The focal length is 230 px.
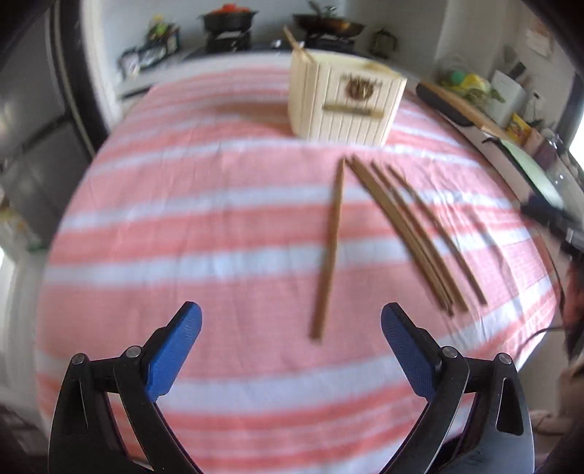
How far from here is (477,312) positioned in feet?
0.56

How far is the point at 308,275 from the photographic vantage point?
0.19 m

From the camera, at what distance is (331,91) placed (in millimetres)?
240

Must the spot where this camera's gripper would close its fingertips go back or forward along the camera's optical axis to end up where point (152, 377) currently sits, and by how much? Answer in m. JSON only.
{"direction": "back", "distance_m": 0.076}

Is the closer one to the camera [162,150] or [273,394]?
[273,394]

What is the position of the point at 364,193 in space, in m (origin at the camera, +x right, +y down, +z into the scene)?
(0.087, -0.056, 0.252)

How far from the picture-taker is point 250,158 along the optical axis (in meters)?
0.27

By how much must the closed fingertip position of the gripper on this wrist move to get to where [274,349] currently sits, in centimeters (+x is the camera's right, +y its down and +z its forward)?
(-1.1, 4.5, 2.1)

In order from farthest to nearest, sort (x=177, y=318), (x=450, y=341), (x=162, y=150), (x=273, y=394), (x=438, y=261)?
(x=162, y=150) → (x=438, y=261) → (x=450, y=341) → (x=273, y=394) → (x=177, y=318)

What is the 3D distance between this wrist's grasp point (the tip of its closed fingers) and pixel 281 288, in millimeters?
52

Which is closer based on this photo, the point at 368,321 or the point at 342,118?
the point at 368,321

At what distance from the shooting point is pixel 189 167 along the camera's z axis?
0.840 feet

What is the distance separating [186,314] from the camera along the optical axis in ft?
0.30

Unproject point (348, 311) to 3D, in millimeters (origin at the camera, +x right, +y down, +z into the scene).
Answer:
(48, 57, 173)

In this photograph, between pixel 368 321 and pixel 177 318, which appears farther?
pixel 368 321

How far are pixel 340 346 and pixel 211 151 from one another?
10.88 inches

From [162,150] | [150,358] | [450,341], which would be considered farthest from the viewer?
[162,150]

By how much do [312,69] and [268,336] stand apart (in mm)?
291

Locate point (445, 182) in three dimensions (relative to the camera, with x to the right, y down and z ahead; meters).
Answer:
(0.248, -0.094, 0.290)

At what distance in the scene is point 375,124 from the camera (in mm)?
285

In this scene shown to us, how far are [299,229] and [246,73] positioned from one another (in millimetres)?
566

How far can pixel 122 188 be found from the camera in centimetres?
23.2

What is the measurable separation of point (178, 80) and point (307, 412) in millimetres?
792

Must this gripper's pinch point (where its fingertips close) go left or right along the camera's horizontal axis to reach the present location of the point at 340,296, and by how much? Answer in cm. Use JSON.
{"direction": "right", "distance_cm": 4.2}

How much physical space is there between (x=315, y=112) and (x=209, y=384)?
0.32 meters

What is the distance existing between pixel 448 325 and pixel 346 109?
289 mm

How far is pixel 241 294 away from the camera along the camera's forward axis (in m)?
0.17
